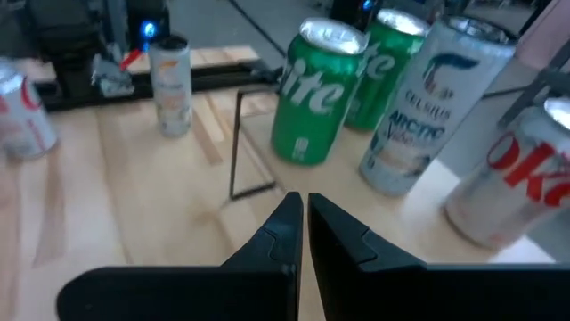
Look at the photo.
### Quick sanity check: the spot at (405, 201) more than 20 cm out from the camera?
Yes.

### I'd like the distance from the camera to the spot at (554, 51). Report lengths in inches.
128.8 in.

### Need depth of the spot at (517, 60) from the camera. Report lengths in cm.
363.6 cm.

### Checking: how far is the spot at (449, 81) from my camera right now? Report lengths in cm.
19.8 cm.

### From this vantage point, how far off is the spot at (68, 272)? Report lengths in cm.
31.4 cm.

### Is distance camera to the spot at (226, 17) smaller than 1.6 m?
No.

